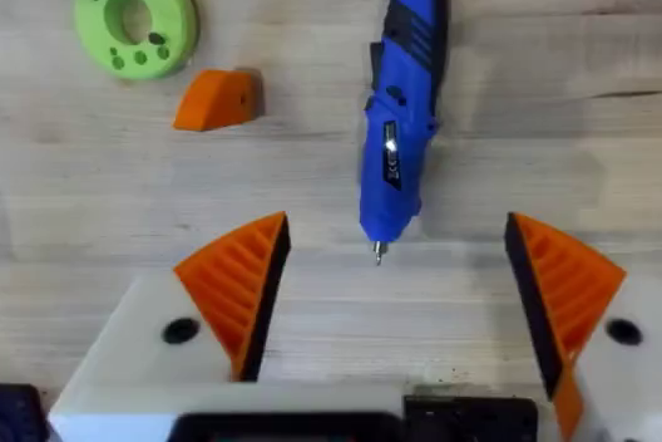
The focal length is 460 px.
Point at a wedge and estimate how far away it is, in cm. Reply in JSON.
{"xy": [218, 99], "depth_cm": 31.0}
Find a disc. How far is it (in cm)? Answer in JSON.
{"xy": [138, 30], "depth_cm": 36.5}
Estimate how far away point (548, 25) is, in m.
0.346
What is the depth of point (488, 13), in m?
0.346
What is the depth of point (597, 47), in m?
0.348
